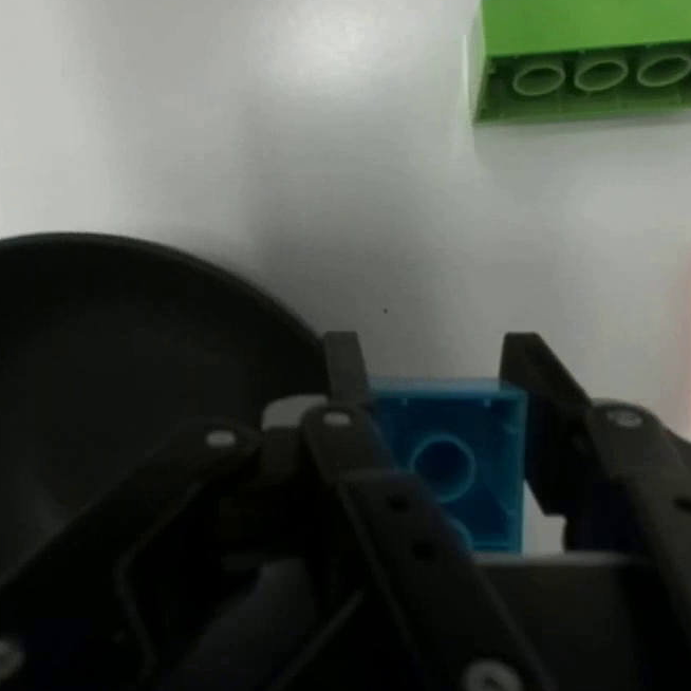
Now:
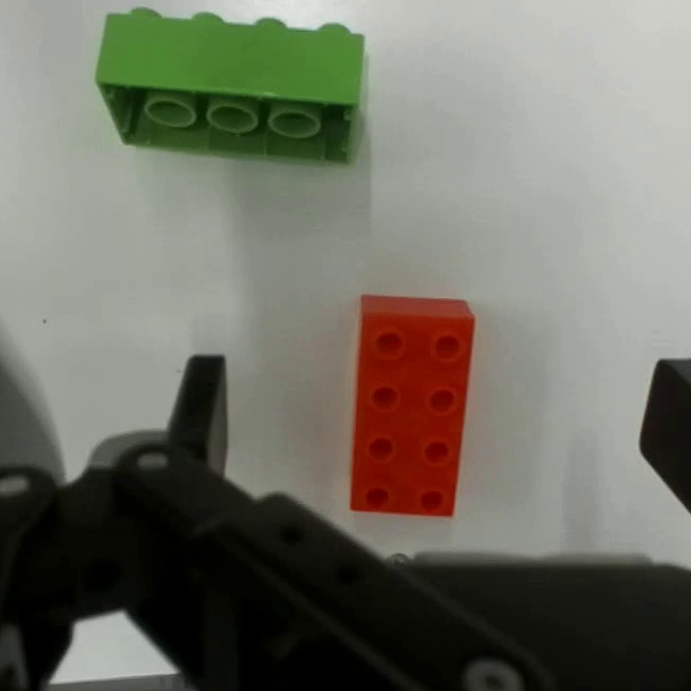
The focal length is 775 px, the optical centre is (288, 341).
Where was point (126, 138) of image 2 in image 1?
[479, 117]
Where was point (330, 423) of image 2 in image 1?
[679, 372]
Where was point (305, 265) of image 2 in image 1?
[646, 217]
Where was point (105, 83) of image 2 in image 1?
[493, 56]
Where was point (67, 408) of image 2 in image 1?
hidden
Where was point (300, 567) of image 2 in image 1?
on the gripper
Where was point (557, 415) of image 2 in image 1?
out of view
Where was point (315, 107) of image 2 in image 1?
out of view
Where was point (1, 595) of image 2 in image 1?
on the gripper
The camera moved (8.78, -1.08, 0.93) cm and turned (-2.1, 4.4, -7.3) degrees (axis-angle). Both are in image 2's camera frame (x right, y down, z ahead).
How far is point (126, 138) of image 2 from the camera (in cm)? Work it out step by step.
In image 1: (479, 117)
Lens distortion: small
Without the rotation = (479, 117) rotated by (2.1, -4.4, 7.3) degrees = (447, 112)
Disparity in x = 447 - 126 = 321 px
Pixels from centre = 447 - 288 = 159 px
Depth = (focal length × move right - pixels from centre × move ahead) / disparity = (775 × 8.78 - 159 × 0.93) / 321 = (6804.5 - 147.87) / 321 = 6656.63 / 321 = 20.7 cm
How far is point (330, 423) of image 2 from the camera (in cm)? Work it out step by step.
In image 1: (679, 372)
Lens distortion: small
Without the rotation = (679, 372) rotated by (2.1, -4.4, 7.3) degrees = (601, 387)
Disparity in x = 601 - 330 = 271 px
Pixels from centre = 601 - 288 = 313 px
Depth = (focal length × move right - pixels from centre × move ahead) / disparity = (775 × 8.78 - 313 × 0.93) / 271 = (6804.5 - 291.09) / 271 = 6513.41 / 271 = 24.0 cm
